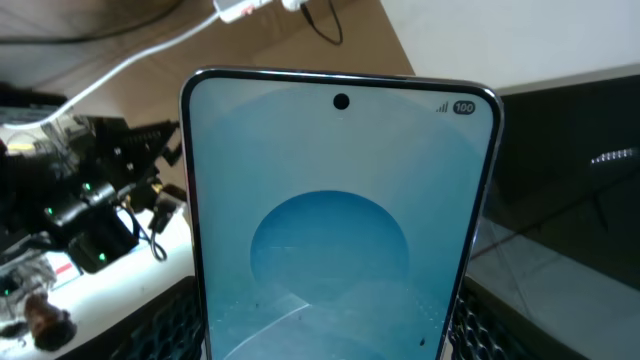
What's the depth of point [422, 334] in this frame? 90 mm
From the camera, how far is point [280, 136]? 73 mm
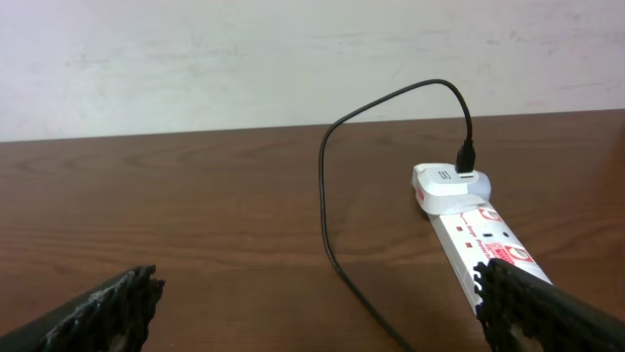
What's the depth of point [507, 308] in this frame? 80 mm
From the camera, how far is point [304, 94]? 596 mm
